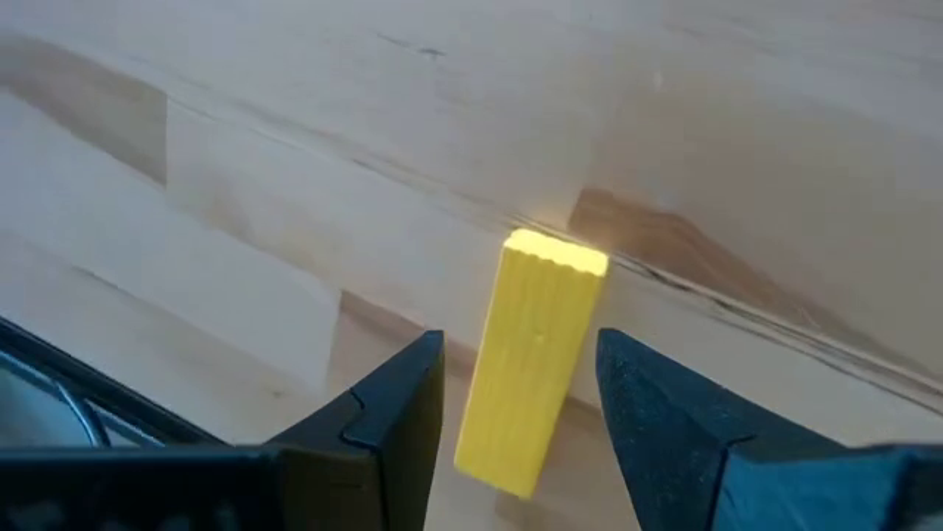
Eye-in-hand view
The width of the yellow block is 23 millimeters.
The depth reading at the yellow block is 108 millimeters.
